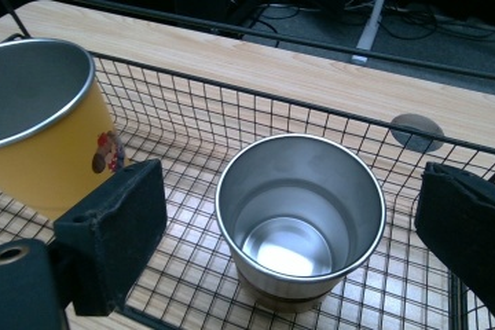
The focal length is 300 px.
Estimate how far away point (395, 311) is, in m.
0.187
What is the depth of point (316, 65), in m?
0.345
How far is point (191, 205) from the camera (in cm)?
23.2
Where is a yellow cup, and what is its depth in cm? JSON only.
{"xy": [50, 153], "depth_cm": 14.1}
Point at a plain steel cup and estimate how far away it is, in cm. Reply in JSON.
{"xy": [300, 202], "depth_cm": 19.9}
